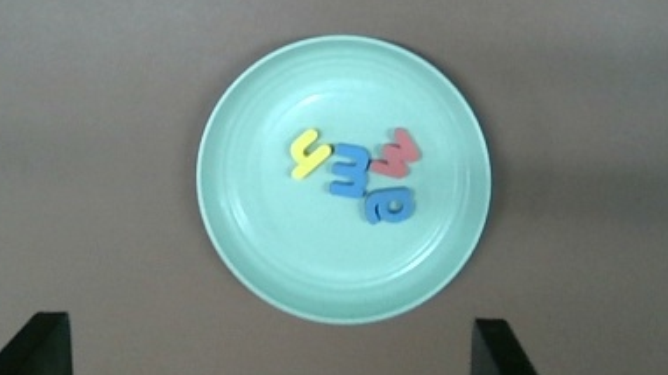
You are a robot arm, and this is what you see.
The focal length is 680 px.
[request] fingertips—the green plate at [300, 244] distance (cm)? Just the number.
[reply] 33.2
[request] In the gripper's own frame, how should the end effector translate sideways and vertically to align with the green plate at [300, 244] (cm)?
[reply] left 0.1; down 7.5
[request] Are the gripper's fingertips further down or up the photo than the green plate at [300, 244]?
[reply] down
